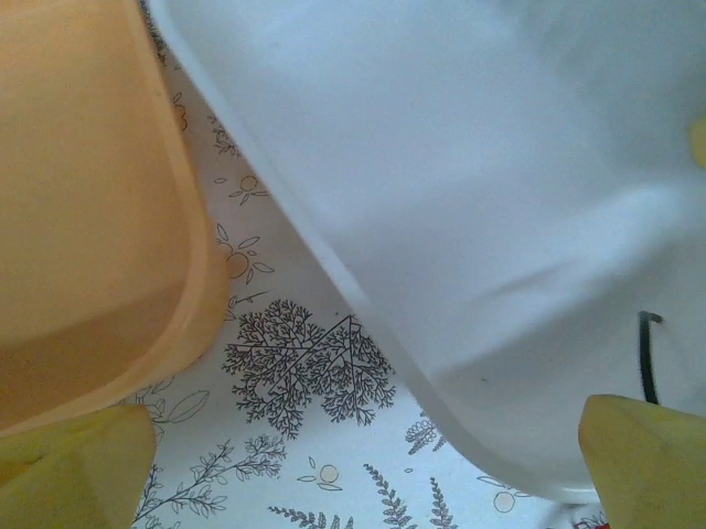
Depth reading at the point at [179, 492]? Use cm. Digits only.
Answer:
18
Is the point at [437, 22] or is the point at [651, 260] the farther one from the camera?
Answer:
point at [437, 22]
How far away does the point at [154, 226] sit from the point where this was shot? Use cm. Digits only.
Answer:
21
